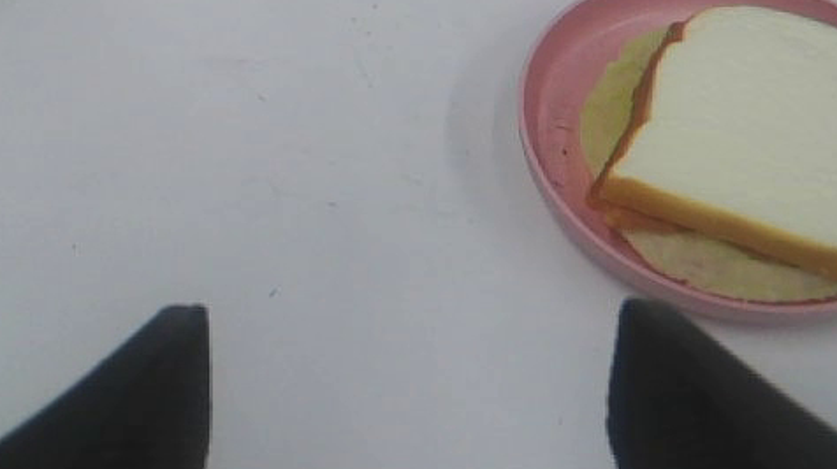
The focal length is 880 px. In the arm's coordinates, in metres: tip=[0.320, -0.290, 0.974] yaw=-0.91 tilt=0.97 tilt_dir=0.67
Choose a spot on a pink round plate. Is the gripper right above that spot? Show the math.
Pink round plate: pixel (558, 127)
Where the gripper would land: below the picture
Gap right in the picture ≈ 0.082 m
Gap up in the picture ≈ 0.223 m
Picture right, in the arm's axes = (cos(yaw), sin(yaw)) = (cos(-0.91), sin(-0.91)) = (0.614, -0.790)
Picture up, in the arm's axes = (-sin(yaw), cos(yaw)) = (0.790, 0.614)
Move = gap right * picture right + gap up * picture up = 0.082 * (0.614, -0.790) + 0.223 * (0.790, 0.614) = (0.227, 0.072) m
New position = tip + move = (0.320, -0.290) + (0.227, 0.072) = (0.547, -0.218) m
Distance to move = sqrt(0.227^2 + 0.072^2) = 0.238 m
Lined up (within 0.02 m)? 0.238 >= 0.02, so no
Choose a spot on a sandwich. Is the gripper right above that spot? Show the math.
Sandwich: pixel (753, 137)
Where the gripper would land: below the picture
Gap right in the picture ≈ 0.156 m
Gap up in the picture ≈ 0.180 m
Picture right, in the arm's axes = (cos(yaw), sin(yaw)) = (cos(-0.91), sin(-0.91)) = (0.614, -0.790)
Picture up, in the arm's axes = (-sin(yaw), cos(yaw)) = (0.790, 0.614)
Move = gap right * picture right + gap up * picture up = 0.156 * (0.614, -0.790) + 0.180 * (0.790, 0.614) = (0.238, -0.013) m
New position = tip + move = (0.320, -0.290) + (0.238, -0.013) = (0.558, -0.303) m
Distance to move = sqrt(0.238^2 + (-0.013)^2) = 0.238 m
Lined up (within 0.02 m)? 0.238 >= 0.02, so no
